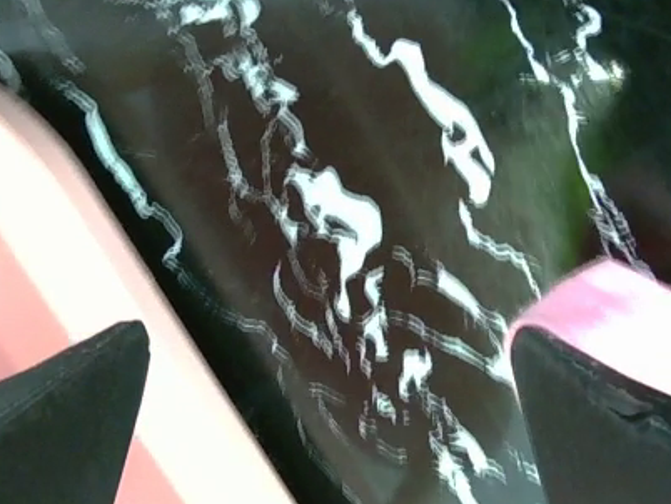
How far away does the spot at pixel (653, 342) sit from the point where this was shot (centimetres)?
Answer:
16.2 centimetres
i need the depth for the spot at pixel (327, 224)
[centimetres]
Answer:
22.9 centimetres
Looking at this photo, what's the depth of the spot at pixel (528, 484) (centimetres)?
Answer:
23.3 centimetres
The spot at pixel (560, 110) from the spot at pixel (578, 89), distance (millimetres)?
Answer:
7 millimetres
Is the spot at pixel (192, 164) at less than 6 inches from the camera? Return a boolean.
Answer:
false
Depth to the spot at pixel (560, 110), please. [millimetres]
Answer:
171 millimetres
